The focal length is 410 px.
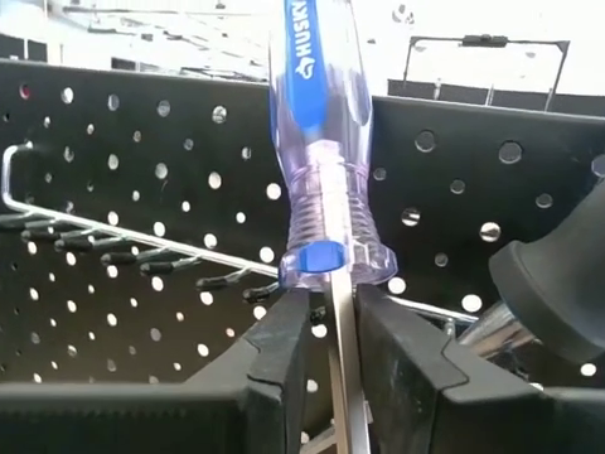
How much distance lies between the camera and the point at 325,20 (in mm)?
117

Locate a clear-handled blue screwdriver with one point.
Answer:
(322, 150)

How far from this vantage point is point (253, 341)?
71 mm

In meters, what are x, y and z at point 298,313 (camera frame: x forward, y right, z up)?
(0.084, -0.001, -0.018)

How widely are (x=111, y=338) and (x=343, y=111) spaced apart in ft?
0.50

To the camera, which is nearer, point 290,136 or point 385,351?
point 385,351

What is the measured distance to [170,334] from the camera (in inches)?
7.01

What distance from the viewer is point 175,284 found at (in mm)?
171

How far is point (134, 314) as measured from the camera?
0.597 ft

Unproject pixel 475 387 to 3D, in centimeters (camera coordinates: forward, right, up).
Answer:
(5.7, 2.4, -2.3)

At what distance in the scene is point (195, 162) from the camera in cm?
15.5

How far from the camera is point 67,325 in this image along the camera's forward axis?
19.7 cm

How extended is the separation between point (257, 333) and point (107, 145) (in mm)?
127

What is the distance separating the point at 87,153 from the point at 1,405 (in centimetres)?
15.7

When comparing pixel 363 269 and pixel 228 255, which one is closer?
pixel 363 269

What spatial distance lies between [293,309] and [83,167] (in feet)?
0.43

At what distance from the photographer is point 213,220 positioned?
0.16 m

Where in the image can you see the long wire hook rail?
(132, 236)

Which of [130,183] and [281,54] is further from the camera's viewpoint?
[130,183]
